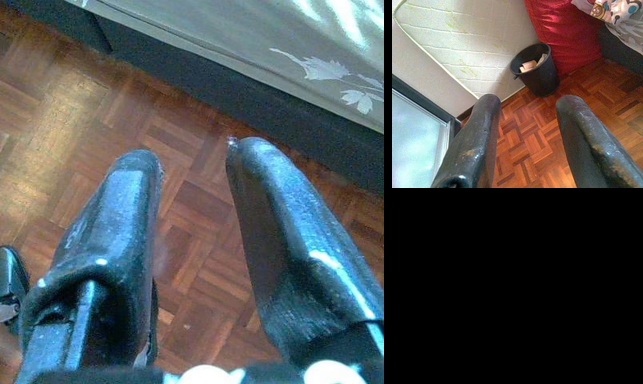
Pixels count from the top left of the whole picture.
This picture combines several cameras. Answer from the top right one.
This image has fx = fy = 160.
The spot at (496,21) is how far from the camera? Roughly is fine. 98 centimetres
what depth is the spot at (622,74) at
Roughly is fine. 92 centimetres
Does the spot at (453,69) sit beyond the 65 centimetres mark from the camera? yes
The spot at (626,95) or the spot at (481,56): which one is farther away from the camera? the spot at (481,56)
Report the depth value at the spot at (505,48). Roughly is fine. 109 centimetres
